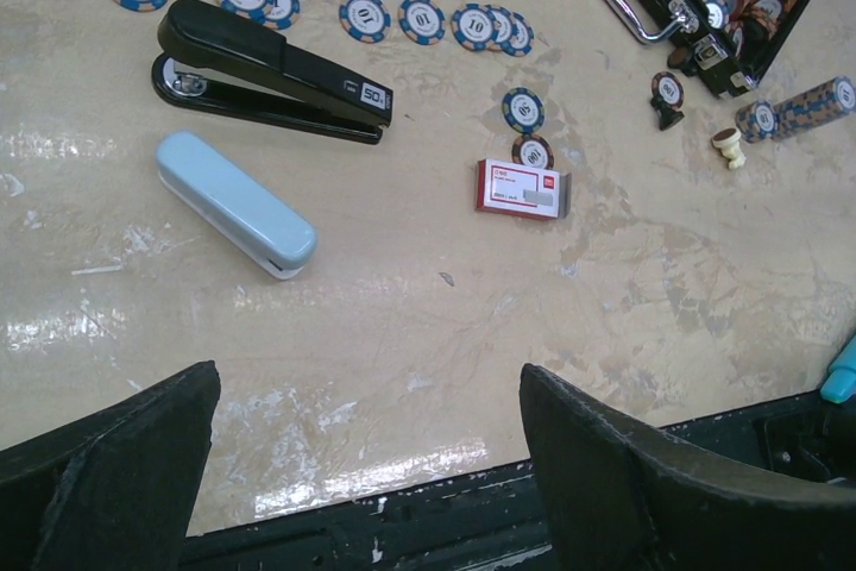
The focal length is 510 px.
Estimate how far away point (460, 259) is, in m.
0.39
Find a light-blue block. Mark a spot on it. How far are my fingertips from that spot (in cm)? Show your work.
Where the fingertips would meet: pixel (369, 374), depth: about 14.8 cm
Light-blue block: pixel (235, 205), depth: about 28.5 cm
Forward = object depth - fingertip depth = 28.5 - 14.8 = 13.7 cm
Right of the fingertips: about -8.2 cm
Down from the fingertips: about -7.2 cm
Straight-line distance = sqrt(forward^2 + right^2 + down^2) = sqrt(13.7^2 + (-8.2)^2 + (-7.2)^2) = 17.5 cm
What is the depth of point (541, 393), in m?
0.13
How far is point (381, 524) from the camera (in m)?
0.34
